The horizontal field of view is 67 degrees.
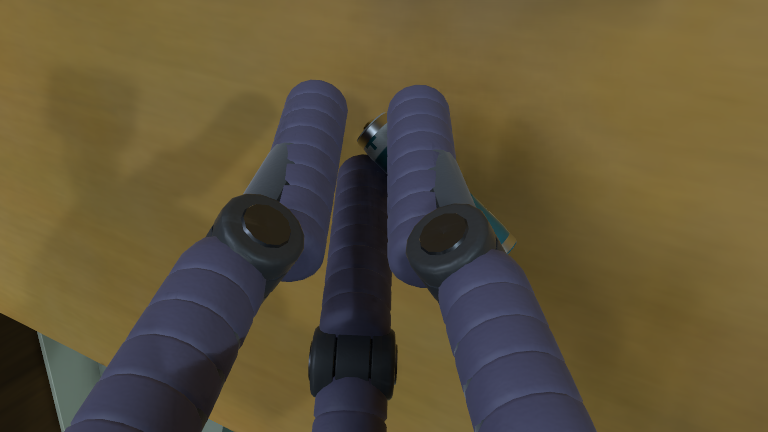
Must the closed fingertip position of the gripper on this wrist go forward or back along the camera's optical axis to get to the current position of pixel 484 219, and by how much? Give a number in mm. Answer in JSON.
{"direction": "back", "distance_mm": 41}

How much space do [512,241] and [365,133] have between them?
42 mm

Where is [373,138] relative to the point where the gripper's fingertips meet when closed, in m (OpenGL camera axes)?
(0.002, 0.005, -0.005)

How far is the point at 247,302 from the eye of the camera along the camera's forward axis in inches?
3.24

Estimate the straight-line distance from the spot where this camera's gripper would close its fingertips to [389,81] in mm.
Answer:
47

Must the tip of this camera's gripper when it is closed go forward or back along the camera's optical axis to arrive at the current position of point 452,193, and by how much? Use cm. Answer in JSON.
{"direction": "back", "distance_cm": 2.8}

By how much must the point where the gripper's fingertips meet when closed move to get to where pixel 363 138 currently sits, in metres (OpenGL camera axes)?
(-0.001, 0.006, -0.006)

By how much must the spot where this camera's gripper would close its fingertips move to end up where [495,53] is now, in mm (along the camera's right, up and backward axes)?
(33, 30, -22)

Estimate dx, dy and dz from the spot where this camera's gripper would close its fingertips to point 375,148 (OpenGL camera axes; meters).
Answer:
(0.002, 0.003, -0.005)

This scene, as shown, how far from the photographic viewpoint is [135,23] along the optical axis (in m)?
0.20

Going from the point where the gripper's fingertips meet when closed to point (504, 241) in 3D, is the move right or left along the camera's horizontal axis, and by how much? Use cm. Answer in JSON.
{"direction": "right", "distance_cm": 3.2}

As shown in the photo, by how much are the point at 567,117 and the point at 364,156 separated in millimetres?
53

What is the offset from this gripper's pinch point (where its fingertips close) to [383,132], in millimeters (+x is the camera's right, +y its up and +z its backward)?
(4, 7, -4)

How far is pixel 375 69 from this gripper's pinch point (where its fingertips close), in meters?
0.05

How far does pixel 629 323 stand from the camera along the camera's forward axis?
0.16 meters

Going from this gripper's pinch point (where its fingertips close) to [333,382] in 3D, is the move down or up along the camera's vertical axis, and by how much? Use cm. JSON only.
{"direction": "down", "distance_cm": 4.3}

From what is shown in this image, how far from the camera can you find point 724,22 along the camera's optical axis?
0.416 ft

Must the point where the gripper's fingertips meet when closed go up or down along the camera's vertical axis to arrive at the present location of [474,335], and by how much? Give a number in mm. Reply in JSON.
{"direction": "down", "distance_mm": 28}

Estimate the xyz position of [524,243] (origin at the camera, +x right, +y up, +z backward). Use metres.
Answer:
(0.040, -0.008, -0.169)
